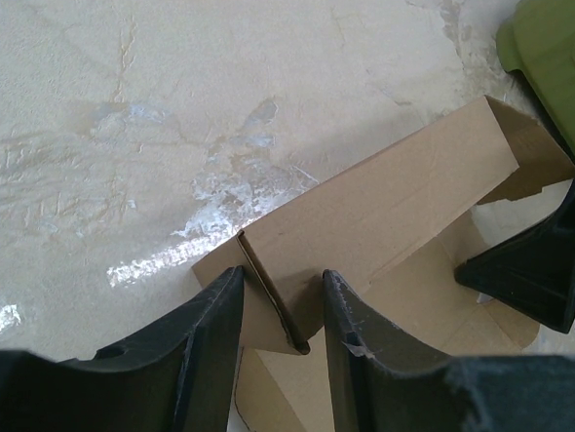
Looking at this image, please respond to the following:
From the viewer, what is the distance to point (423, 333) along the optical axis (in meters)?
0.268

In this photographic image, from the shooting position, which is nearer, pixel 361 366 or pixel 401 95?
pixel 361 366

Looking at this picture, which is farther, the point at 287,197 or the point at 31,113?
the point at 287,197

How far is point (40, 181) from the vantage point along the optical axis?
20.0cm

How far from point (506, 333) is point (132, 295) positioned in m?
0.282

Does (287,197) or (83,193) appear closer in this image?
(83,193)

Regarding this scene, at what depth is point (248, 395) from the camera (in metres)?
0.211

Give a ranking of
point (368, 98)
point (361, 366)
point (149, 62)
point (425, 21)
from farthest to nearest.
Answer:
point (425, 21) → point (368, 98) → point (149, 62) → point (361, 366)

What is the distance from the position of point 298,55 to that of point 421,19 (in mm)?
157

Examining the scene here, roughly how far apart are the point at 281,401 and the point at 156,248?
112 millimetres

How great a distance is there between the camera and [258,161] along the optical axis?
253 millimetres

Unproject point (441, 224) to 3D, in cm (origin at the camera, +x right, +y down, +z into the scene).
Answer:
(7.6, 0.4, 18.4)

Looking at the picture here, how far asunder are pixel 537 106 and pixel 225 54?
349 mm

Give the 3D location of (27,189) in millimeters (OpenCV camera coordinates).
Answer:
(-132, -13, 197)

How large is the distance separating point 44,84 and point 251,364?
194 mm

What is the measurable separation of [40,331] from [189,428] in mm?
146

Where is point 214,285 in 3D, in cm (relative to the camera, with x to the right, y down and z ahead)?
(-2.3, 2.2, 12.4)

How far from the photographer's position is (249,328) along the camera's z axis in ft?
0.553

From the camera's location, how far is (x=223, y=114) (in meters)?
0.252

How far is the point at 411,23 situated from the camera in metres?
0.354

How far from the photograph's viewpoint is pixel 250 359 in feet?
0.710

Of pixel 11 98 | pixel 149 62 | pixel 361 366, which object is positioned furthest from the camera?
pixel 149 62

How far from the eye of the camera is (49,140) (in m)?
0.207
